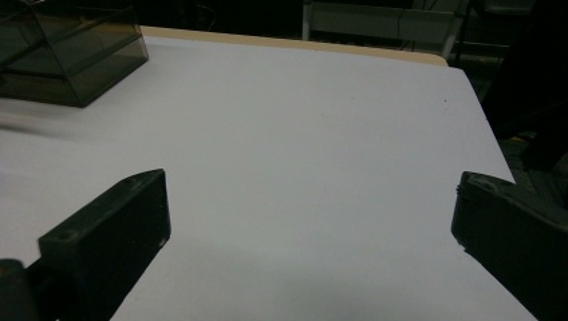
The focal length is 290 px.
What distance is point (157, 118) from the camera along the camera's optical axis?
0.977 feet

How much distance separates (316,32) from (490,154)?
0.953m

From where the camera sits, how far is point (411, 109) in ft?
1.013

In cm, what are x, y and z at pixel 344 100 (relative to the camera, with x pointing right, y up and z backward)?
(6.8, 6.5, -32.1)

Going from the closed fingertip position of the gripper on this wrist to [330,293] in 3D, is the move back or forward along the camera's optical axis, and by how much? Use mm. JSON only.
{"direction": "forward", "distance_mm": 54}

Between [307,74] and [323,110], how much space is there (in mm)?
83

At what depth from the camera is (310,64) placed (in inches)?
15.14

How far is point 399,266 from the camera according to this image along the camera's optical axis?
0.178 m

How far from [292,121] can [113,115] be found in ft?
0.611

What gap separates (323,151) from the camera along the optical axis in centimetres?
25.8

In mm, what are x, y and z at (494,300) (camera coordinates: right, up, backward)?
(119, -79, -163)

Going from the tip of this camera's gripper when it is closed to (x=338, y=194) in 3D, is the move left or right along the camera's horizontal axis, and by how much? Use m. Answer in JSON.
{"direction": "right", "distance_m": 0.033}

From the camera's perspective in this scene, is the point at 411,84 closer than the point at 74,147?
No

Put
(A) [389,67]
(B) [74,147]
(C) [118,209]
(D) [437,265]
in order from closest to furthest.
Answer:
1. (C) [118,209]
2. (D) [437,265]
3. (B) [74,147]
4. (A) [389,67]

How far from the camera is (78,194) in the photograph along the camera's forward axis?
0.728 ft

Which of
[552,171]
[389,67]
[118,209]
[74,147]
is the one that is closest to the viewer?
[118,209]

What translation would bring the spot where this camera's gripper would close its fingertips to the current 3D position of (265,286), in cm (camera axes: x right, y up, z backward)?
(-1.9, -6.8, -5.7)

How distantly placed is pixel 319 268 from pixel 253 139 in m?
0.135

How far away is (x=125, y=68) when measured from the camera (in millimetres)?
355

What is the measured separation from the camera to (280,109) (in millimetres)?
309

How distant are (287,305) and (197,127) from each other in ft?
0.617

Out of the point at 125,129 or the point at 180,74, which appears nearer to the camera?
the point at 125,129

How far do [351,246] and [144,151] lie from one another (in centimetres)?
19.4

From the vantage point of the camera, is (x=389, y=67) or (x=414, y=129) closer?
(x=414, y=129)

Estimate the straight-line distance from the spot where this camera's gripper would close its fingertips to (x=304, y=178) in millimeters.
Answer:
122

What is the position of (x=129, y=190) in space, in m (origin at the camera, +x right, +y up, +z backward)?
(-0.040, -0.008, -0.075)

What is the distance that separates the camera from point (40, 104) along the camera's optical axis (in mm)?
316
